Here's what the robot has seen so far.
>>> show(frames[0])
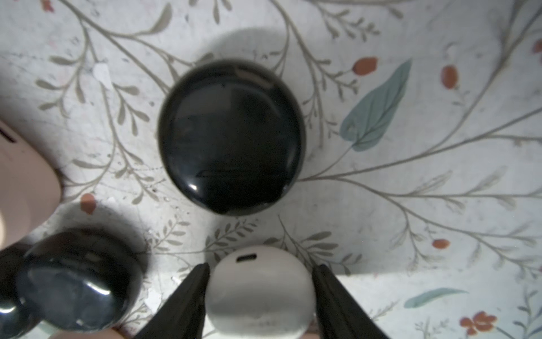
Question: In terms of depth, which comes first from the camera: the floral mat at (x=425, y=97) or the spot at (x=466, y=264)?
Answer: Checking the floral mat at (x=425, y=97) against the spot at (x=466, y=264), the one with less depth is the floral mat at (x=425, y=97).

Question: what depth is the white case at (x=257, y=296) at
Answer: The distance from the camera to the white case at (x=257, y=296) is 0.077 m.

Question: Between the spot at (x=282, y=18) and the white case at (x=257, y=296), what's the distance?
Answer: Taking depth into account, the spot at (x=282, y=18) and the white case at (x=257, y=296) are 0.098 m apart.

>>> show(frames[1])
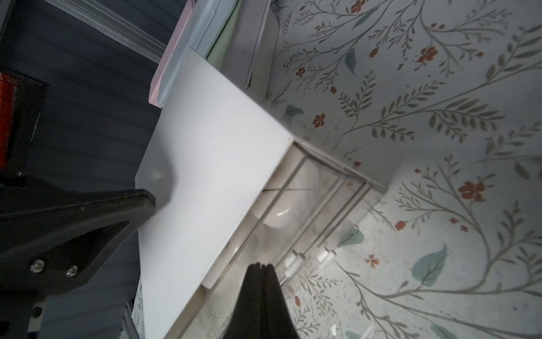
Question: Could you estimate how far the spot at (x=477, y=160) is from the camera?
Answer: The spot at (x=477, y=160) has a depth from the camera of 0.136 m.

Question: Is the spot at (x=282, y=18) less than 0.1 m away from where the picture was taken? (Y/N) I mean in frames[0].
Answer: Y

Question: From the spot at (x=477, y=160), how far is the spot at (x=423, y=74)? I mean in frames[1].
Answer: In the real scene, the spot at (x=477, y=160) and the spot at (x=423, y=74) are separated by 0.080 m, point to point.

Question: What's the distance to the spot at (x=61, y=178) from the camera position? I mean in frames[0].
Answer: Measured from the camera, the spot at (x=61, y=178) is 0.085 m away.

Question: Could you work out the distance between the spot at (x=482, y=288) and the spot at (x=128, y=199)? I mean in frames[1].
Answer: The vector from the spot at (x=482, y=288) to the spot at (x=128, y=199) has a length of 0.234 m.

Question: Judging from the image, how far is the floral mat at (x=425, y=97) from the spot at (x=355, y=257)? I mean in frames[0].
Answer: The distance of the floral mat at (x=425, y=97) from the spot at (x=355, y=257) is about 0.073 m.

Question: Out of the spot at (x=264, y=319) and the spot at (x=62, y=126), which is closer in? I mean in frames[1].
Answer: Between the spot at (x=264, y=319) and the spot at (x=62, y=126), the one closer to the camera is the spot at (x=264, y=319).

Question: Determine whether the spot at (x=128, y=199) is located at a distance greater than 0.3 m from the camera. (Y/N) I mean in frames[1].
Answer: N

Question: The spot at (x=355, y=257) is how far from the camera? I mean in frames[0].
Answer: The spot at (x=355, y=257) has a depth from the camera of 0.096 m.

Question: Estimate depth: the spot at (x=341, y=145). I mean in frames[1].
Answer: The camera depth at the spot at (x=341, y=145) is 0.209 m.

